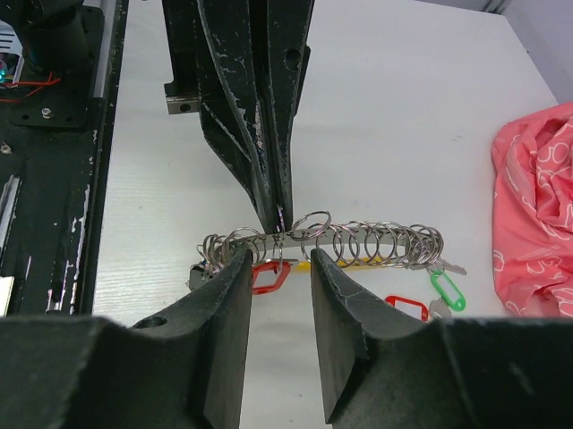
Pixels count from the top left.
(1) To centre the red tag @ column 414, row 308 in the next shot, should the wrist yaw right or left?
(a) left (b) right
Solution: (b) right
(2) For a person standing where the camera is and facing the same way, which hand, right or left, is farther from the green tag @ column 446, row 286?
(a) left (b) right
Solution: (a) left
